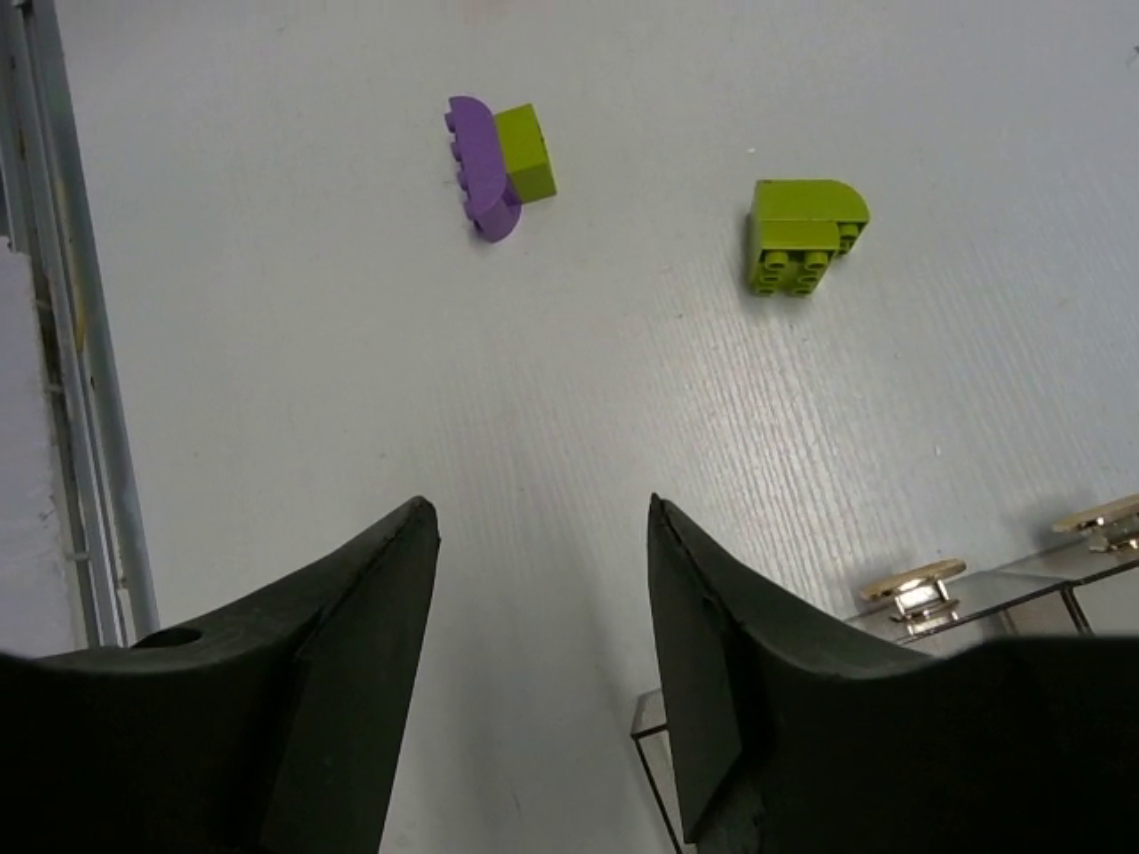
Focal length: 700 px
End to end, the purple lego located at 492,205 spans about 6.7 cm.
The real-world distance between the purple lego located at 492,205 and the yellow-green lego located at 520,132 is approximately 3.8 cm.
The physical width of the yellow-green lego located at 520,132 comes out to 2.0 cm.
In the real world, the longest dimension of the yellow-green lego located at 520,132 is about 4.3 cm.
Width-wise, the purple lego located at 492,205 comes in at 2.2 cm.
